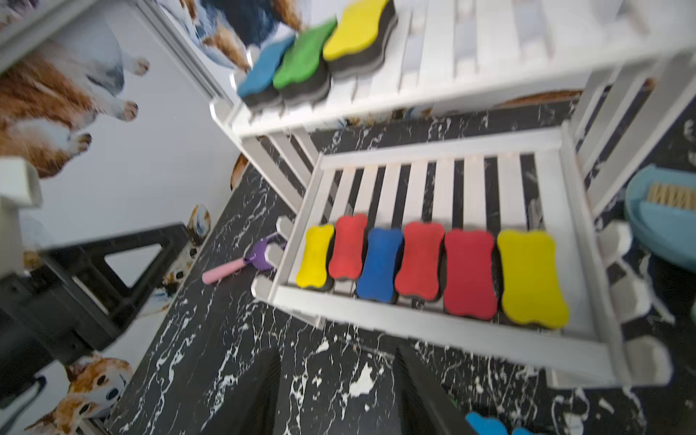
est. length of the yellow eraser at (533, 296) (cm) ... 6.7
